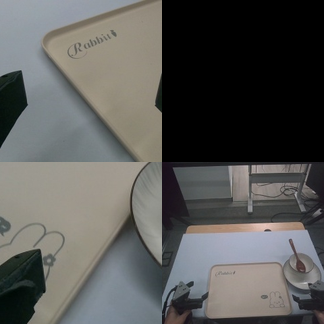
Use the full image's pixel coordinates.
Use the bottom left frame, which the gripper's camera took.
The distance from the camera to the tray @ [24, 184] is 9.4 in.
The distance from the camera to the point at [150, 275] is 5.9 in.
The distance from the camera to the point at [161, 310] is 5.2 in.
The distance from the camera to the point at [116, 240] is 6.8 in.
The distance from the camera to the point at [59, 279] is 6.4 in.
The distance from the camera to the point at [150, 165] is 6.9 in.
